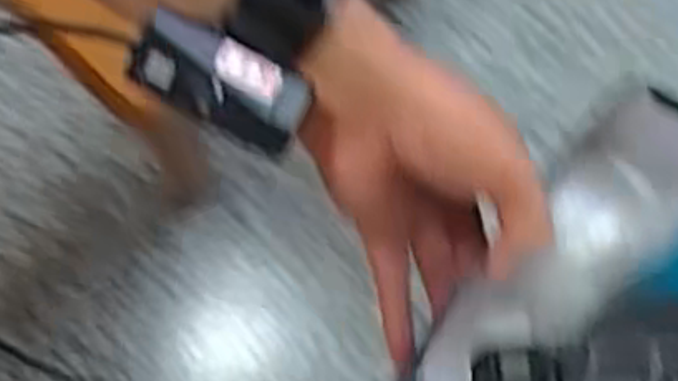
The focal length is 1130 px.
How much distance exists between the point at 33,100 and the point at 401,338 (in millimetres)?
550

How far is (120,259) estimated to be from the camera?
94.7cm

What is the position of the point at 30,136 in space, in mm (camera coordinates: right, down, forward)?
(-263, -46, 962)

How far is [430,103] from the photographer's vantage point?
0.480 meters

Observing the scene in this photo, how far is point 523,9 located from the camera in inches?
39.53

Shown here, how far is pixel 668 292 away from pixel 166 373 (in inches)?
19.16

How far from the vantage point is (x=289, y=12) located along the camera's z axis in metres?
0.462

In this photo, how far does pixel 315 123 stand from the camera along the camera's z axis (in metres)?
0.472

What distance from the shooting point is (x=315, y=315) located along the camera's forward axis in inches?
36.86

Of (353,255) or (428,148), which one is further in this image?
(353,255)

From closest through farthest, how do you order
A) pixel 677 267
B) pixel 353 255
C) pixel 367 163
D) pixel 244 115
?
pixel 244 115
pixel 367 163
pixel 677 267
pixel 353 255

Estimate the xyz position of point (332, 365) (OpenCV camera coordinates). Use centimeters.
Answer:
(-0.5, 14.2, 92.1)

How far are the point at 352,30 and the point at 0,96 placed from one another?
582 mm

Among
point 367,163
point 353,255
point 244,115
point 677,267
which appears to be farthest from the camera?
point 353,255

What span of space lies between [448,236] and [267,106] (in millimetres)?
158

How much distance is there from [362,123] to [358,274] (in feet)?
1.527

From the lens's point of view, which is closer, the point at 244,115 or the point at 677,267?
the point at 244,115

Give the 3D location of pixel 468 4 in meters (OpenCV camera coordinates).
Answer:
(0.115, -0.166, 1.003)

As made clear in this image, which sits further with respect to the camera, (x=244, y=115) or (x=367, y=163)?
(x=367, y=163)

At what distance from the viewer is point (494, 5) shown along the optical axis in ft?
3.291

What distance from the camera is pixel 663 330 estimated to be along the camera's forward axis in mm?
560

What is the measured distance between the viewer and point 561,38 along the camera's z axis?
0.999 meters

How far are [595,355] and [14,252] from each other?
0.560m
